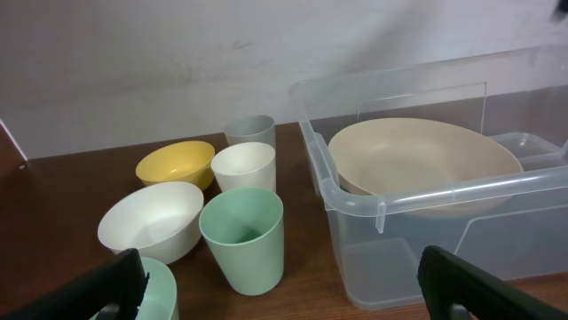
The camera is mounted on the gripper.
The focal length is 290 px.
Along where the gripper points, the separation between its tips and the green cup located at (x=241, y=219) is 168 mm.
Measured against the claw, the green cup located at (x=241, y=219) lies left.
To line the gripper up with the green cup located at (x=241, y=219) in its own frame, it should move 44 mm to the left and 111 mm down.
